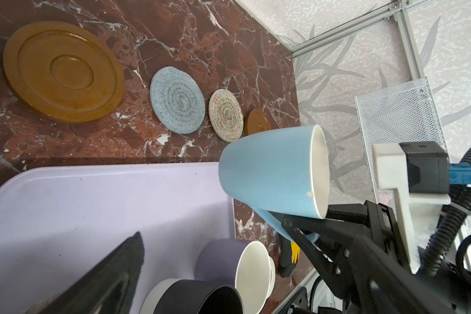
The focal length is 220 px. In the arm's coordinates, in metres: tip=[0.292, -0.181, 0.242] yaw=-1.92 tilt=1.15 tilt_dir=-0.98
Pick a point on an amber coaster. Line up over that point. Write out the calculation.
Amber coaster: pixel (63, 70)
Where the gripper would land: (66, 230)
Gap right in the picture ≈ -0.043 m
Gap up in the picture ≈ 0.155 m
Picture right, in the arm's axes = (cos(yaw), sin(yaw)) = (cos(-1.92), sin(-1.92)) = (-0.342, -0.940)
Picture up, in the arm's axes = (-sin(yaw), cos(yaw)) = (0.940, -0.342)
Move = gap right * picture right + gap up * picture up = -0.043 * (-0.342, -0.940) + 0.155 * (0.940, -0.342) = (0.160, -0.013) m
New position = tip + move = (0.292, -0.181) + (0.160, -0.013) = (0.452, -0.194) m
Distance to move = sqrt(0.160^2 + (-0.013)^2) = 0.161 m
Lined up before moving (within 0.02 m)? 0.161 >= 0.02, so no
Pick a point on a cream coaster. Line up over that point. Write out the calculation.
Cream coaster: pixel (226, 114)
Where the gripper would land: (66, 230)
Gap right in the picture ≈ 0.227 m
Gap up in the picture ≈ 0.198 m
Picture right, in the arm's axes = (cos(yaw), sin(yaw)) = (cos(-1.92), sin(-1.92)) = (-0.342, -0.940)
Picture up, in the arm's axes = (-sin(yaw), cos(yaw)) = (0.940, -0.342)
Move = gap right * picture right + gap up * picture up = 0.227 * (-0.342, -0.940) + 0.198 * (0.940, -0.342) = (0.108, -0.281) m
New position = tip + move = (0.292, -0.181) + (0.108, -0.281) = (0.400, -0.462) m
Distance to move = sqrt(0.108^2 + (-0.281)^2) = 0.301 m
Lined up before moving (within 0.02 m)? 0.301 >= 0.02, so no
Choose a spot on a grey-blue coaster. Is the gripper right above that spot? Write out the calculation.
Grey-blue coaster: pixel (176, 100)
Where the gripper would land: (66, 230)
Gap right in the picture ≈ 0.104 m
Gap up in the picture ≈ 0.179 m
Picture right, in the arm's axes = (cos(yaw), sin(yaw)) = (cos(-1.92), sin(-1.92)) = (-0.342, -0.940)
Picture up, in the arm's axes = (-sin(yaw), cos(yaw)) = (0.940, -0.342)
Move = gap right * picture right + gap up * picture up = 0.104 * (-0.342, -0.940) + 0.179 * (0.940, -0.342) = (0.133, -0.159) m
New position = tip + move = (0.292, -0.181) + (0.133, -0.159) = (0.425, -0.340) m
Distance to move = sqrt(0.133^2 + (-0.159)^2) = 0.207 m
Lined up (within 0.02 m)? 0.207 >= 0.02, so no
